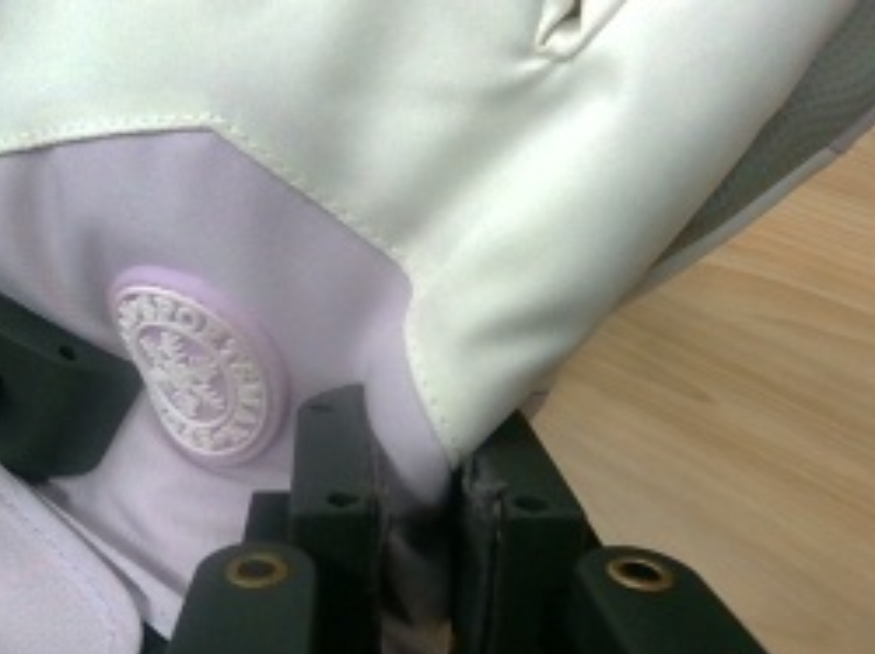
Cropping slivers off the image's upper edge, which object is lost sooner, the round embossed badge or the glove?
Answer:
the glove
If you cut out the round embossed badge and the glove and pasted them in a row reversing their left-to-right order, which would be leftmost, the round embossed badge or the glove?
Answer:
the glove
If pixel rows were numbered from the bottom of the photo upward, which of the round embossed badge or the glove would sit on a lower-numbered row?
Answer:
the round embossed badge
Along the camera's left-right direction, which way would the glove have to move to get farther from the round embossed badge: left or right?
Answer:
right
